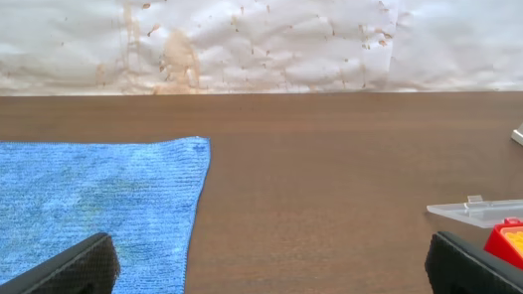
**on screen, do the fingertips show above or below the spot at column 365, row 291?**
Above.

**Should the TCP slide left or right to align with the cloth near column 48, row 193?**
Left.

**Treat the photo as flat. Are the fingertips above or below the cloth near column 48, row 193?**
Below.

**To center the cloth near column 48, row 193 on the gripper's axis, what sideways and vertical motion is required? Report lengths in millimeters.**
257 millimeters left, 148 millimeters down.

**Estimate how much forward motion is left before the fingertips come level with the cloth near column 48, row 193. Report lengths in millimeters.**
207 millimeters.

